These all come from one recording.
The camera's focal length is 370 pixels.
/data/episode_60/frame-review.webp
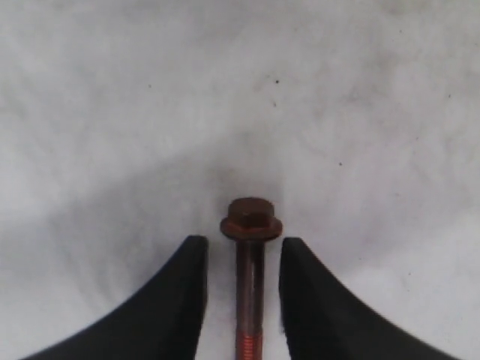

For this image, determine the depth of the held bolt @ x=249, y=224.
Approx. 114 mm.
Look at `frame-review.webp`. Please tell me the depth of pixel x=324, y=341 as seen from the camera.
Approx. 67 mm.
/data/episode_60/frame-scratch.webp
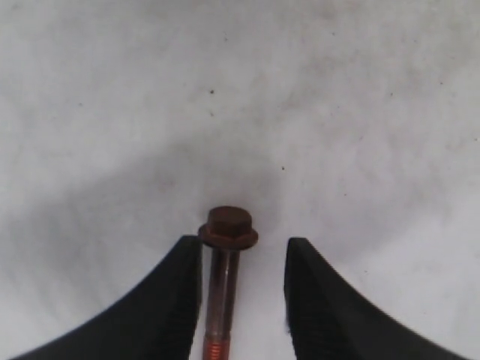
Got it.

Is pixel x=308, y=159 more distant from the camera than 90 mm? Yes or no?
Yes.
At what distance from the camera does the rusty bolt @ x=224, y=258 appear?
Approx. 124 mm.
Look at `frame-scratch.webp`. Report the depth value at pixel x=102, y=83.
Approx. 113 mm.
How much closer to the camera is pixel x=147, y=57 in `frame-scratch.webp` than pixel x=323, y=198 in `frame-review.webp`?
20 mm.
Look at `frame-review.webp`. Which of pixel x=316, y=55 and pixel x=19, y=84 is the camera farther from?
Pixel x=316, y=55.
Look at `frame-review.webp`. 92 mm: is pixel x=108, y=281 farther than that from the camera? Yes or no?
Yes.
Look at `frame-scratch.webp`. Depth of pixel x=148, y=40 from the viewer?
Approx. 114 mm.
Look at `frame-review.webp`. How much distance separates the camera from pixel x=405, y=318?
Approx. 159 mm.
